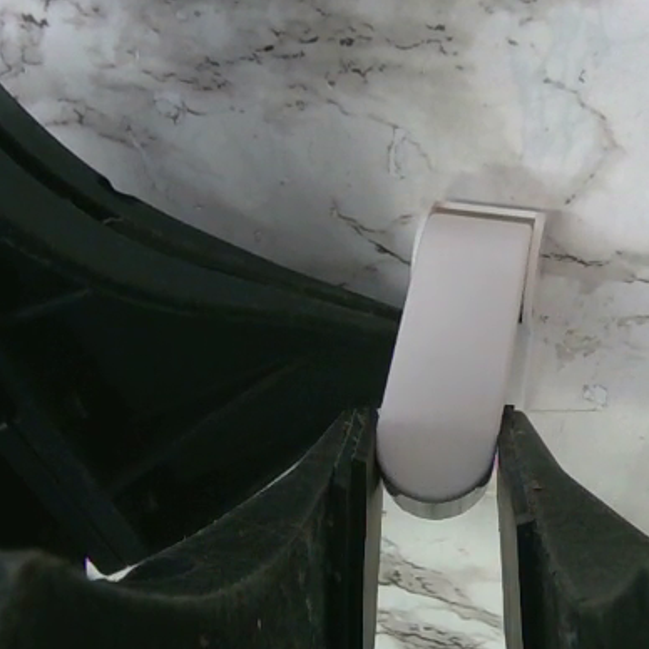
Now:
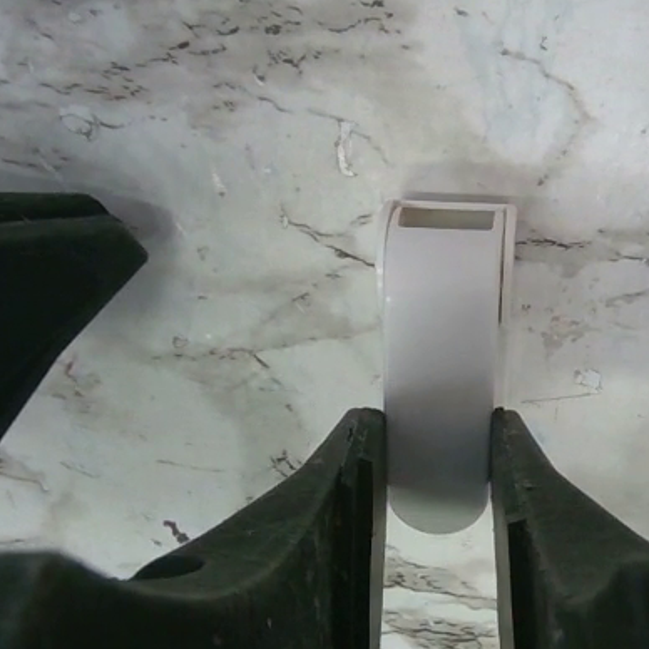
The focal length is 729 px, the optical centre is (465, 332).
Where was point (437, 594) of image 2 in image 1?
[430, 598]
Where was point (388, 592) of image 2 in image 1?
[383, 591]
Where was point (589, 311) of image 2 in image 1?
[602, 329]
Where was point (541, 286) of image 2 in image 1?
[559, 299]
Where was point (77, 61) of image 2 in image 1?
[177, 53]
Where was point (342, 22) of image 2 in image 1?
[407, 41]
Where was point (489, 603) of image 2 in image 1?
[480, 612]
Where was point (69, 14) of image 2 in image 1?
[176, 13]
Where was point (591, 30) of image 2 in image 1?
[625, 68]
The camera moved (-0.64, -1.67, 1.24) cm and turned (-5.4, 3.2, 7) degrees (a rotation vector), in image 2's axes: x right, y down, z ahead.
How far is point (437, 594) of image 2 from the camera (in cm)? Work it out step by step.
In image 1: (430, 598)
Lens distortion: small
With the camera's turn undone = (430, 598) rotated by (5.4, -3.2, -7) degrees = (419, 528)
Parallax in y = 528 - 594 = -66 px
Pixels from centre = 528 - 332 = 196 px
Depth = (focal length × move down - pixels from centre × move ahead) / parallax = (729 × (-1.67) - 196 × 1.24) / (-66) = (-1217.43 - 243.04) / (-66) = -1460.47 / (-66) = 22.1 cm
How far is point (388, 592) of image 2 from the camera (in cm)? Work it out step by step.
In image 1: (383, 591)
Lens distortion: small
With the camera's turn undone = (383, 591) rotated by (5.4, -3.2, -7) degrees = (372, 528)
Parallax in y = 528 - 592 = -64 px
Pixels from centre = 528 - 332 = 196 px
Depth = (focal length × move down - pixels from centre × move ahead) / parallax = (729 × (-1.67) - 196 × 1.24) / (-64) = (-1217.43 - 243.04) / (-64) = -1460.47 / (-64) = 22.8 cm
